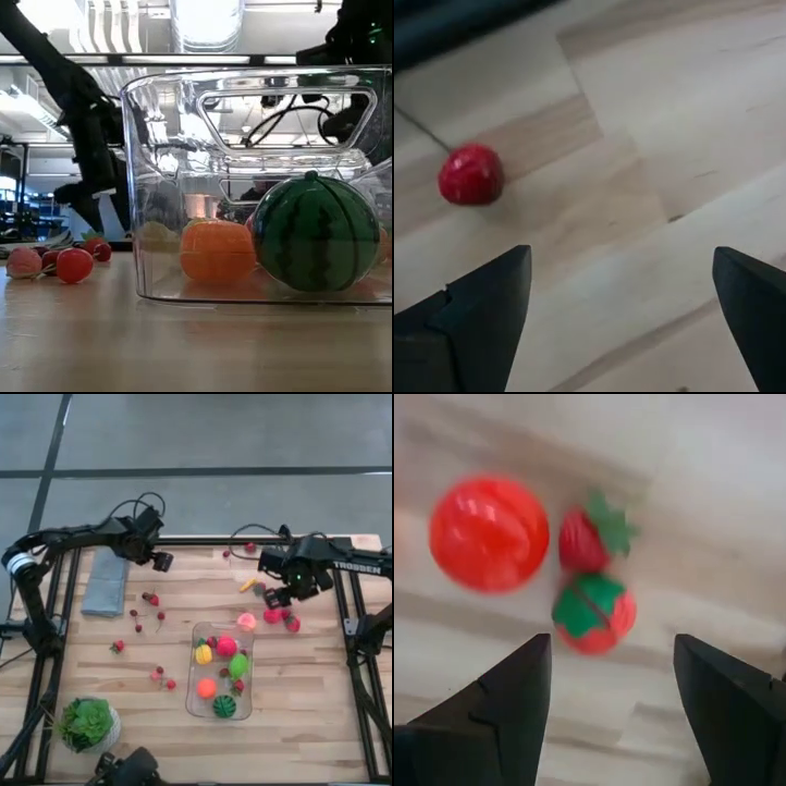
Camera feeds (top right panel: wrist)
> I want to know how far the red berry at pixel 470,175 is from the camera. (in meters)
0.12 meters
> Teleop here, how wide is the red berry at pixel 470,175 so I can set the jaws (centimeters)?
2 centimeters
